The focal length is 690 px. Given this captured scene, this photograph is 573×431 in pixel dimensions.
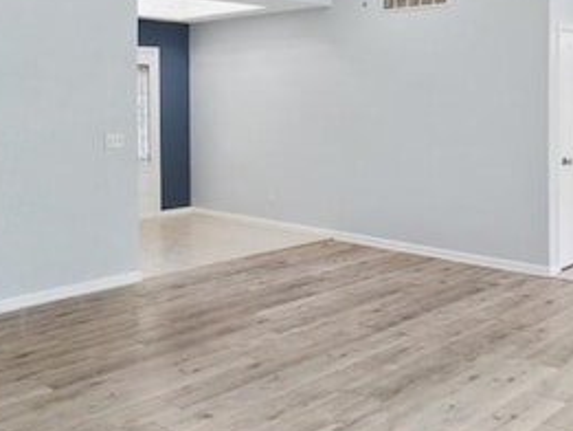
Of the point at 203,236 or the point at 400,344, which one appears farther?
the point at 203,236

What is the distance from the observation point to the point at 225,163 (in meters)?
8.91

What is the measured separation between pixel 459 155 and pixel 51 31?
3585mm

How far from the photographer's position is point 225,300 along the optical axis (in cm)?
538

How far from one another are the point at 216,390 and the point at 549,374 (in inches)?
69.5

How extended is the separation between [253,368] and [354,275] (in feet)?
6.87

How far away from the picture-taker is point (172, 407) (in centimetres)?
357

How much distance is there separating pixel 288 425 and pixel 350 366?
75 cm

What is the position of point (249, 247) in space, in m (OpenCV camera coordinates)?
(-0.35, 0.30, 7.23)

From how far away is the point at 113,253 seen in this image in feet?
19.1

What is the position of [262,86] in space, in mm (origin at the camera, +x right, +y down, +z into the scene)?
(-271, -1544, 8182)

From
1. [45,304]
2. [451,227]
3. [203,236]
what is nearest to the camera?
[45,304]

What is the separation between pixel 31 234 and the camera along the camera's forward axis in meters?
5.35

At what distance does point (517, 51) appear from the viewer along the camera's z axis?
221 inches

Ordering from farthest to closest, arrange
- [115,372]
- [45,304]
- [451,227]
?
[451,227]
[45,304]
[115,372]

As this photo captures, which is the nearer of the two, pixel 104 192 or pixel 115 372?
pixel 115 372

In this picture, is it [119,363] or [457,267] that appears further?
[457,267]

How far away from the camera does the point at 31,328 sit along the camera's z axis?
4859mm

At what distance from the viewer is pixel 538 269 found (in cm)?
575

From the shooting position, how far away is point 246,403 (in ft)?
11.8

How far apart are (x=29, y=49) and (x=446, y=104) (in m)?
3.55

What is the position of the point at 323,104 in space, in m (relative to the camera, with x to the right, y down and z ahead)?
(0.42, -1.22, 7.44)

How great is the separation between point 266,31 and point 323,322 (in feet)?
14.3
